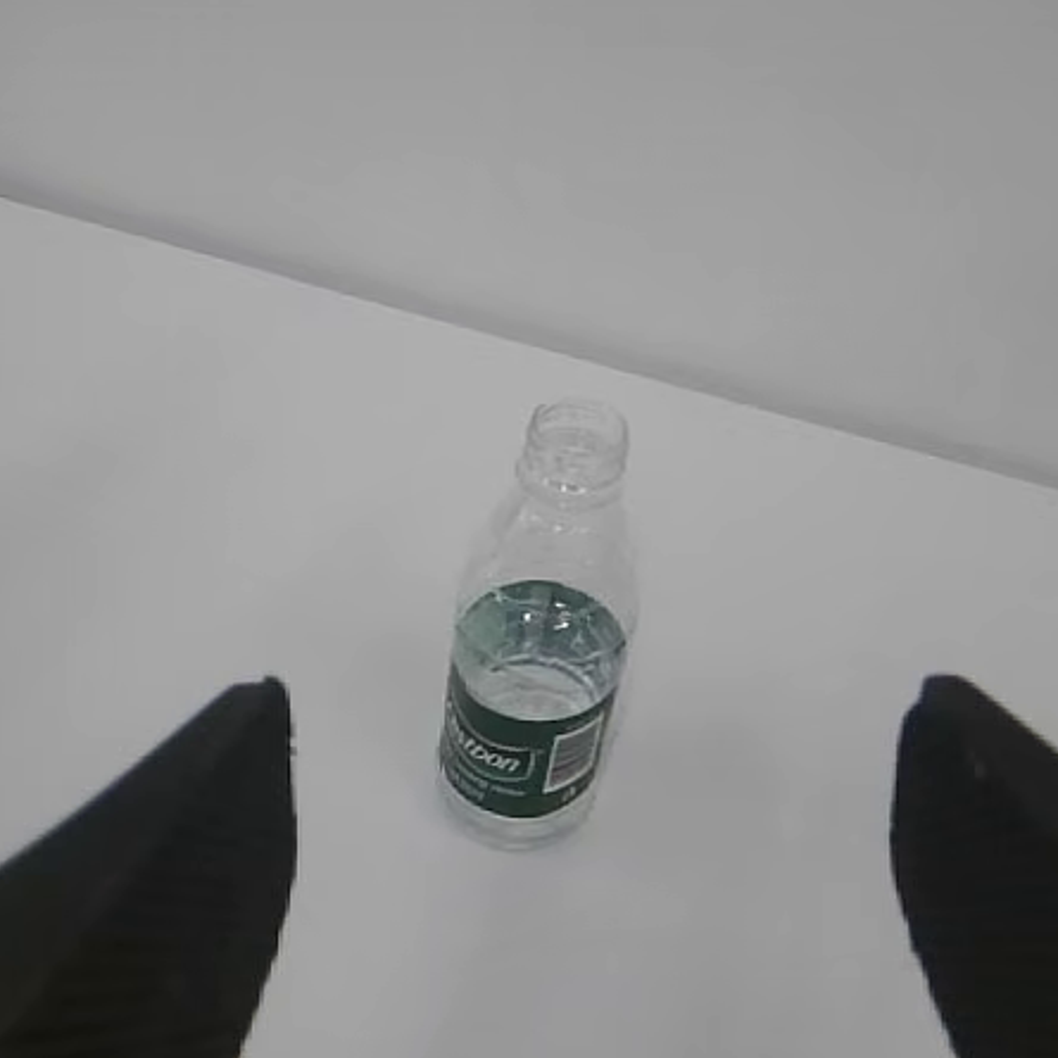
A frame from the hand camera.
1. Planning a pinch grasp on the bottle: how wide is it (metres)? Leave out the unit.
0.056
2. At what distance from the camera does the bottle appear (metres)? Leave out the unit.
0.360
